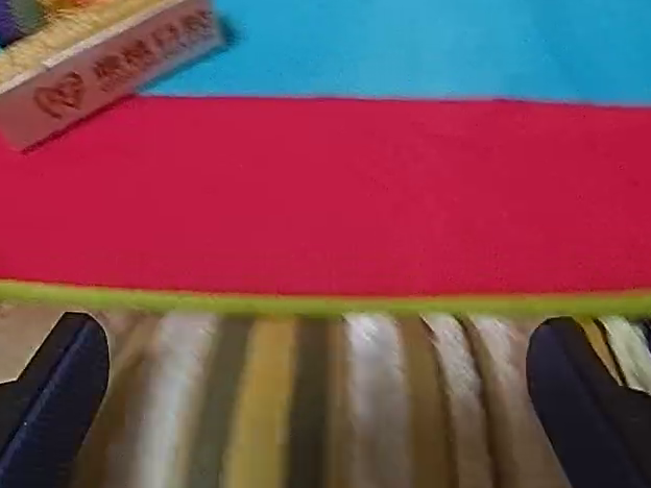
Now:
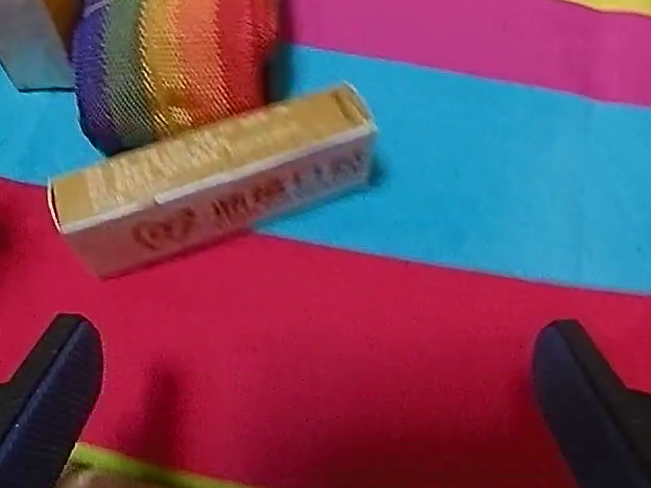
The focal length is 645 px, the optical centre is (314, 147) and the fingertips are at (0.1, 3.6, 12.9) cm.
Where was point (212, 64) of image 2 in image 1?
out of view
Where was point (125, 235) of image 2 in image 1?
[29, 102]
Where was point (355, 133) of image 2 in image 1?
out of view
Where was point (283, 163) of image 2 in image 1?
[140, 23]
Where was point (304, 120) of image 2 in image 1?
out of view
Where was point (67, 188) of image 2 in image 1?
out of view
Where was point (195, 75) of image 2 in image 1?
out of view
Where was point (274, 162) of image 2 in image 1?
[132, 22]
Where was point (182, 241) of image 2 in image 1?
[78, 107]
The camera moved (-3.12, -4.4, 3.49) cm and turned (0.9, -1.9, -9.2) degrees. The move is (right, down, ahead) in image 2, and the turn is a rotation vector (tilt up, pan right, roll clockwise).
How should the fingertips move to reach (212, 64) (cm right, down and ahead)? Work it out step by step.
Match in image 1: out of view, so can't triangulate
Depth ≈ 16.1 cm
Right of the camera = (x - centre x) × depth / focal length = (212 - 314) × 16.1 / 645 = -2.5 cm
Down from the camera = (y - centre y) × depth / focal length = (64 - 147) × 16.1 / 645 = -2.1 cm
From the fingertips = (right, down, depth) - fingertips = (-2.5, -2.1, 16.1) - (0.1, 3.6, 12.9) = (-2.6, -5.7, 3.2) cm
Between the fingers? no
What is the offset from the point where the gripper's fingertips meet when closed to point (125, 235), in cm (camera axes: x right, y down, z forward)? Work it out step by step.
Match in image 1: (29, 102)
Lens distortion: large, but it mostly cancels out here
Without the rotation = (29, 102) rotated by (-0.9, 1.9, 9.2) degrees = (64, 70)
Disparity in y = 70 - 235 = -165 px
Pixels from centre = 70 - 147 = -77 px
Depth = (focal length × move down - pixels from centre × move ahead) / disparity = (645 × (-4.4) - (-77) × 3.49) / (-165) = (-2838 - (-268.73)) / (-165) = -2569.27 / (-165) = 15.6 cm
Right of the camera = (x - centre x) × depth / focal length = (125 - 314) × 15.6 / 645 = -4.6 cm
Down from the camera = (y - centre y) × depth / focal length = (235 - 147) × 15.6 / 645 = 2.1 cm
From the fingertips = (right, down, depth) - fingertips = (-4.6, 2.1, 15.6) - (0.1, 3.6, 12.9) = (-4.7, -1.5, 2.7) cm
Between the fingers? no
